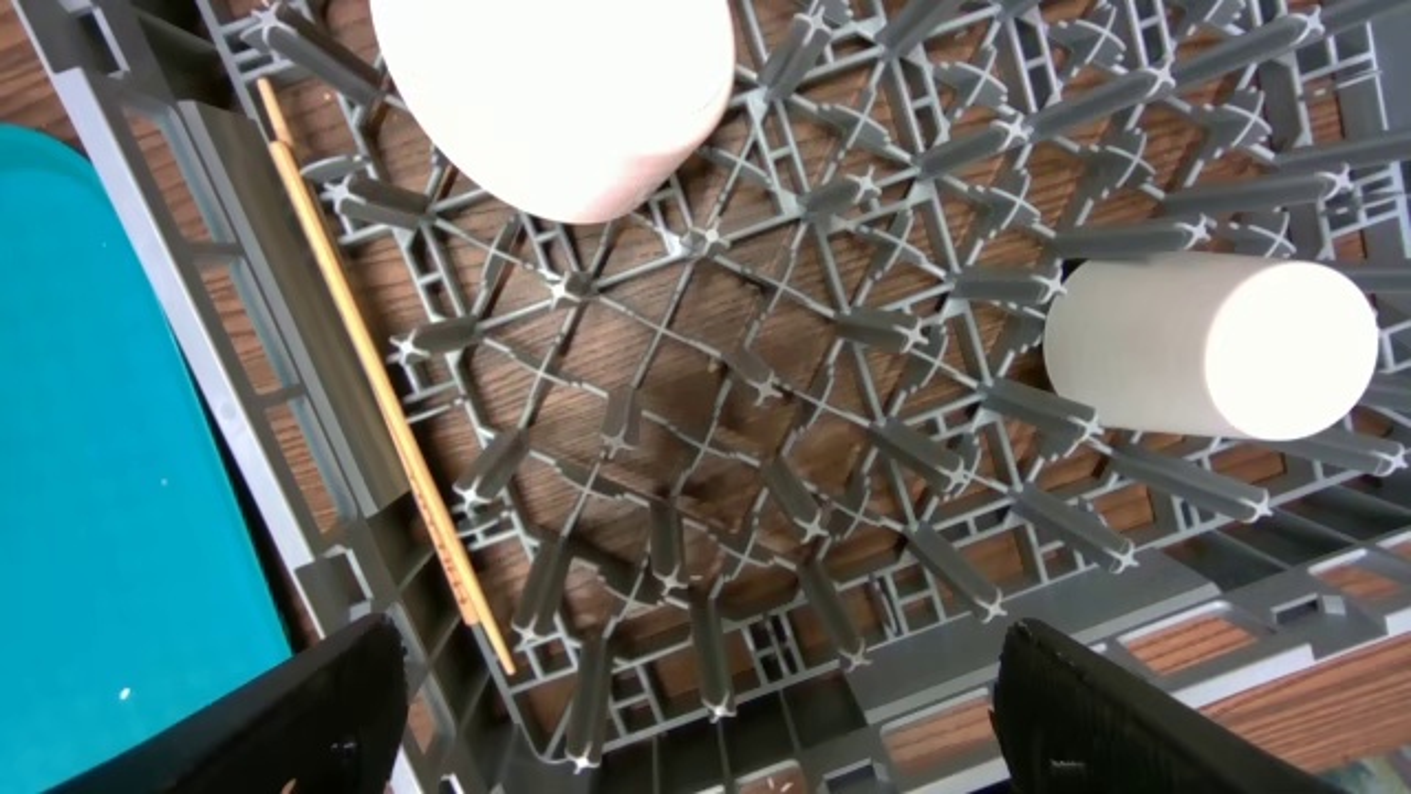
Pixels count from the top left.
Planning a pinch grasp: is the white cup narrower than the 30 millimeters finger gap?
Nope
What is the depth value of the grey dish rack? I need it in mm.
332 millimeters
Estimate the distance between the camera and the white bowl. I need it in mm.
200 millimeters
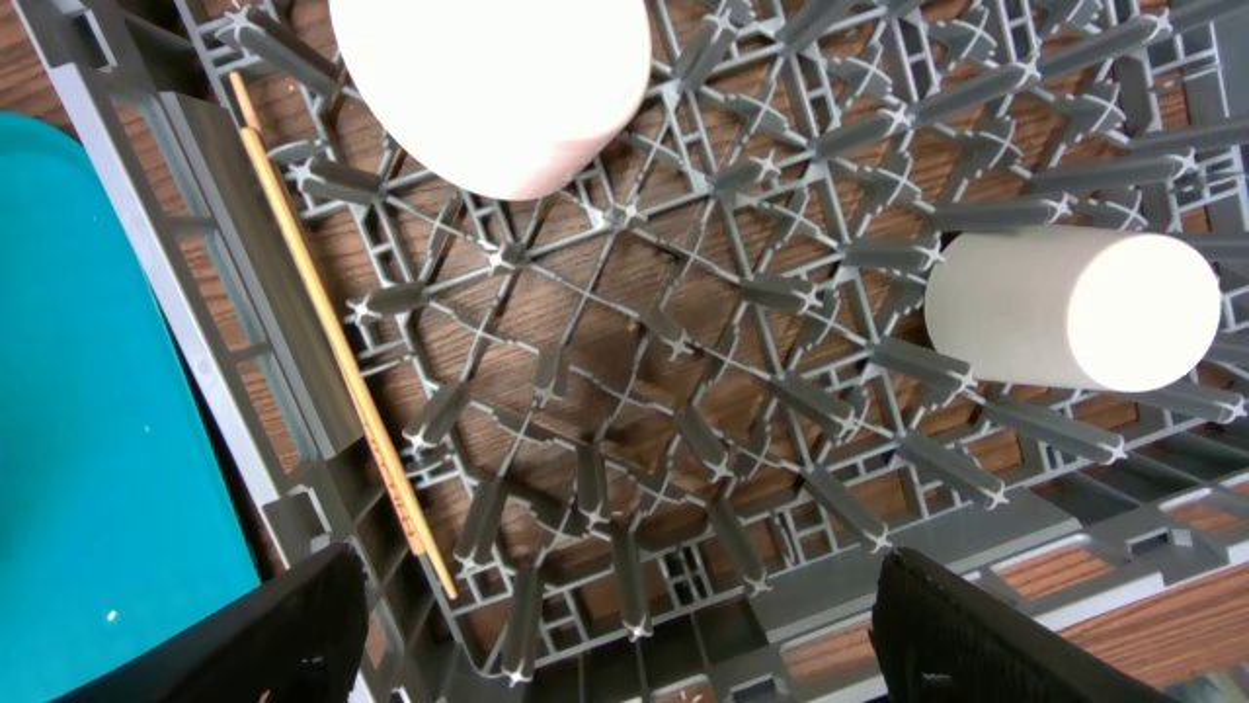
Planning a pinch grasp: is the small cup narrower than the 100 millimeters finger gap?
Yep
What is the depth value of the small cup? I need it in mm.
224 millimeters
